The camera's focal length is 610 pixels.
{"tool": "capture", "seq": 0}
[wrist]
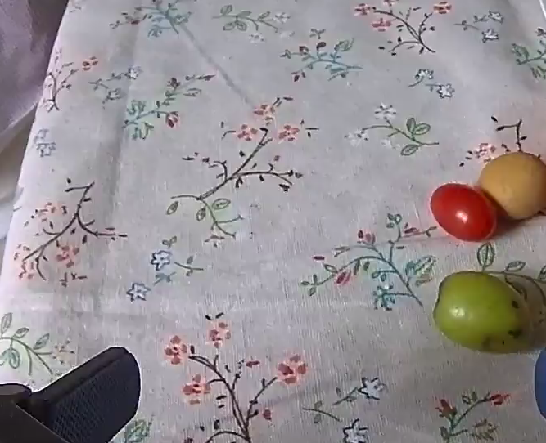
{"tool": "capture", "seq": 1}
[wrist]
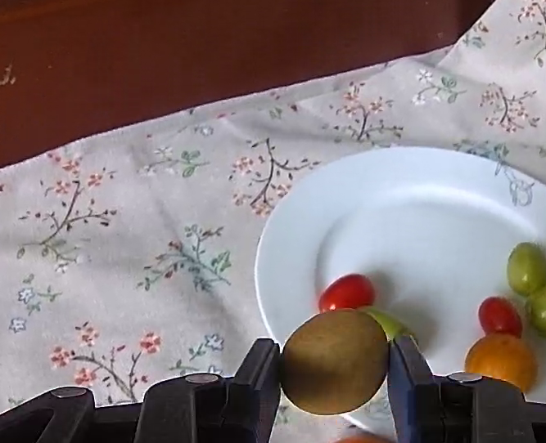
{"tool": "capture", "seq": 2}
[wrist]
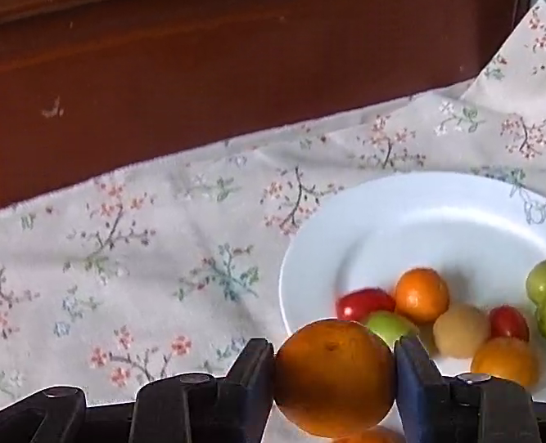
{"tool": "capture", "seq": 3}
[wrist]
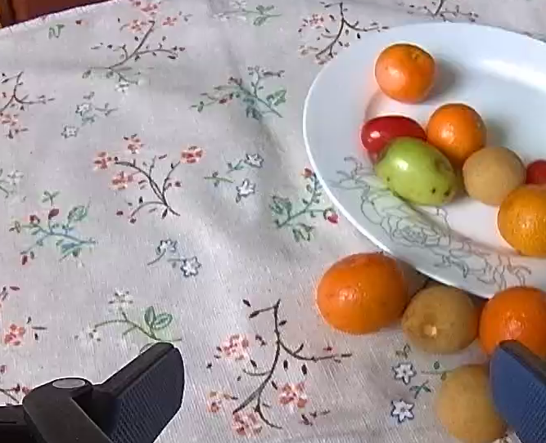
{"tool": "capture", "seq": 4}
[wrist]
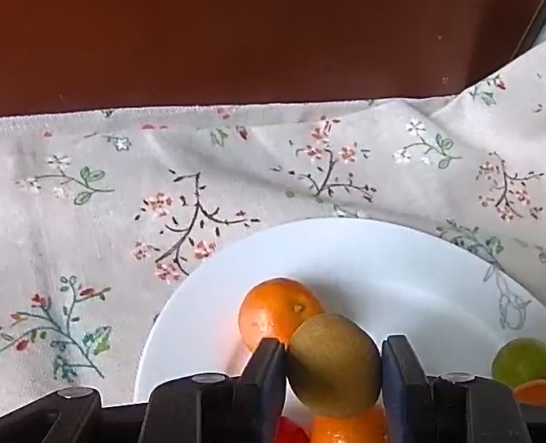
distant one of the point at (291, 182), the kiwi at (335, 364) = point at (291, 182)
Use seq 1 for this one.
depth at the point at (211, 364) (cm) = 28.0
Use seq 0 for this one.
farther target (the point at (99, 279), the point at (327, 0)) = point at (327, 0)
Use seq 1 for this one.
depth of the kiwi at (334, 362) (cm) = 14.1
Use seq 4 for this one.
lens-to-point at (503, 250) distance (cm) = 30.9
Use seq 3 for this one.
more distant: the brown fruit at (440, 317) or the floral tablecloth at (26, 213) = floral tablecloth
